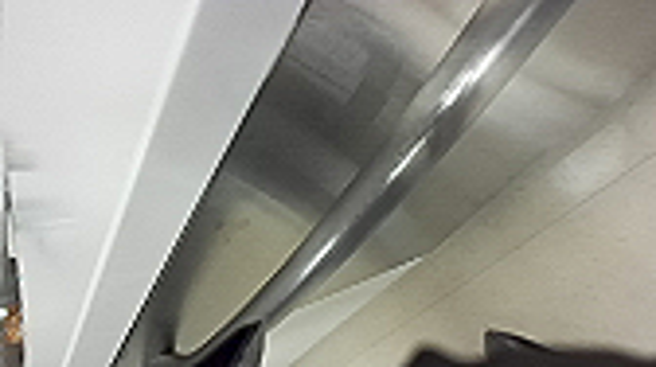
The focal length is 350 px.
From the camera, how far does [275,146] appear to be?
0.192 metres

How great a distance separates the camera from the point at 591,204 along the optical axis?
0.739 meters

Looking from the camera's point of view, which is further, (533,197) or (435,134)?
(533,197)

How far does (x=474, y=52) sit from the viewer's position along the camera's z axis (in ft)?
0.524

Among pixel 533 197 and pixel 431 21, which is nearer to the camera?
pixel 431 21

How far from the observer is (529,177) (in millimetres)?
812

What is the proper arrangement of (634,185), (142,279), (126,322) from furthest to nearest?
(634,185) > (126,322) > (142,279)

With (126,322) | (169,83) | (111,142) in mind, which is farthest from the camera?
(126,322)

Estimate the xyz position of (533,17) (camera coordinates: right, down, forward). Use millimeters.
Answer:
(91, -74, 156)

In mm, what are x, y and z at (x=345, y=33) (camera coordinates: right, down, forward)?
(8, -69, 162)

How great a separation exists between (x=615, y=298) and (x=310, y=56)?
868 mm

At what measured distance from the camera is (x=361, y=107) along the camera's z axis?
206 millimetres

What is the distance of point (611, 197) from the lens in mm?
718

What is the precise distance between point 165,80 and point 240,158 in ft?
0.223

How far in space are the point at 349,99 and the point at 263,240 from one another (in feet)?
0.415

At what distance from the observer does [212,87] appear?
0.451ft

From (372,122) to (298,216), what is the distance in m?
0.087

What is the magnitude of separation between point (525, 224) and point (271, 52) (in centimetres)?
84.5

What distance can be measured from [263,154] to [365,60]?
0.073m

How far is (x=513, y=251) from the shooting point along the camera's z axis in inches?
32.90

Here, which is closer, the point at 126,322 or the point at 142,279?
the point at 142,279

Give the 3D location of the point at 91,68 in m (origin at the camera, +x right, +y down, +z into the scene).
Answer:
(-0.099, -0.048, 0.148)

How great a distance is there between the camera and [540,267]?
80.2 centimetres
